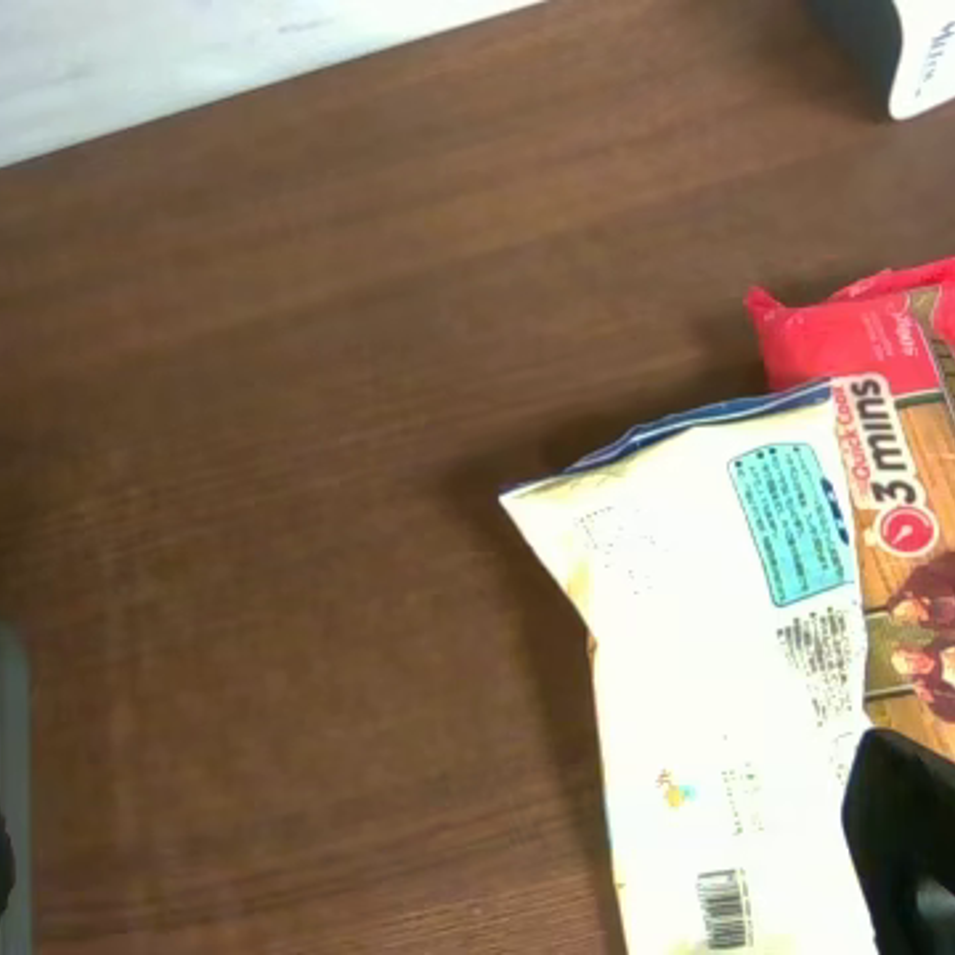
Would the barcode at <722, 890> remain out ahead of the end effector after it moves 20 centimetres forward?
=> No
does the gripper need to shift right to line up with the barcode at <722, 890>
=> Yes
